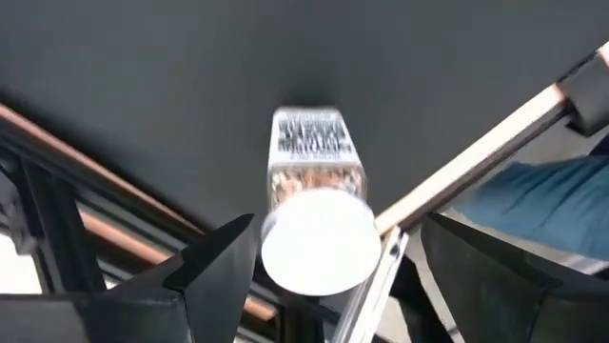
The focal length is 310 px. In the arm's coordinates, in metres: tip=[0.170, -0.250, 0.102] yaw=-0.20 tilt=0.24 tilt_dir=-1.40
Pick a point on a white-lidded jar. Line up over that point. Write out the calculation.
White-lidded jar: at (320, 234)
Spot straight below the gripper: (334, 222)
Gap right in the picture ≈ -0.005 m
Gap up in the picture ≈ -0.005 m
Picture right, in the arm's axes = (cos(yaw), sin(yaw)) = (cos(-0.20), sin(-0.20)) = (0.980, -0.199)
Picture up, in the arm's axes = (-sin(yaw), cos(yaw)) = (0.199, 0.980)
Move = gap right · picture right + gap up · picture up = -0.005 · (0.980, -0.199) + (-0.005) · (0.199, 0.980) = (-0.006, -0.004) m
Target = tip + move = (0.170, -0.250) + (-0.006, -0.004) = (0.164, -0.254) m
Length of the move = √((-0.006)² + (-0.004)²) = 0.007 m
Lined up already (within 0.02 m)? 0.007 < 0.02, so yes
